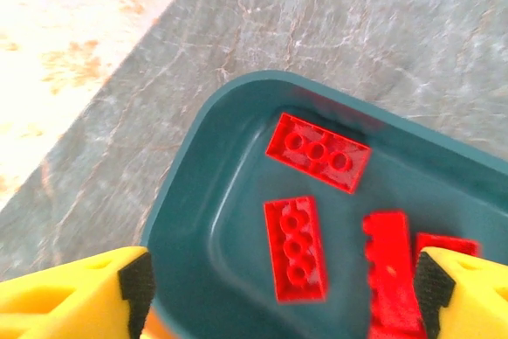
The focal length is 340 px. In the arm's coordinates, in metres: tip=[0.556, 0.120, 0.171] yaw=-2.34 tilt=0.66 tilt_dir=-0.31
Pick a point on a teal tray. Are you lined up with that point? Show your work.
Teal tray: pixel (204, 234)
Going straight down, the gripper lands at: (355, 213)
Offset right in the image ~ -0.108 m
Offset up in the image ~ -0.017 m
Image right, in the arm's axes = (cos(yaw), sin(yaw)) = (cos(-2.34), sin(-2.34)) = (-0.696, -0.718)
Image up, in the arm's axes = (-sin(yaw), cos(yaw)) = (0.718, -0.696)
Move = offset right * image right + offset up * image up = -0.108 * (-0.696, -0.718) + (-0.017) * (0.718, -0.696) = (0.063, 0.089) m
Goal = tip + move = (0.556, 0.120) + (0.063, 0.089) = (0.619, 0.209) m
Distance to move = sqrt(0.063**2 + 0.089**2) = 0.109 m
Lined up (within 0.02 m)? 0.109 >= 0.02, so no
